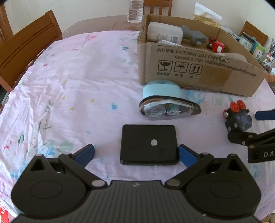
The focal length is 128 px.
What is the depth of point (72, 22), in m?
0.965
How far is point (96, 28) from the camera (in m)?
0.393
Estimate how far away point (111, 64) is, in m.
0.239
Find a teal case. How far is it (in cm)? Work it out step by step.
Pixel: (161, 89)
Edges: (142, 89), (180, 88)
Apparent size = sqrt((180 - 142)^2 + (89 - 88)^2) = 38 px
Actual size: about 5.6 cm
Depth = focal length * actual size / apparent size = 128 * 5.6 / 38 = 18.9 cm
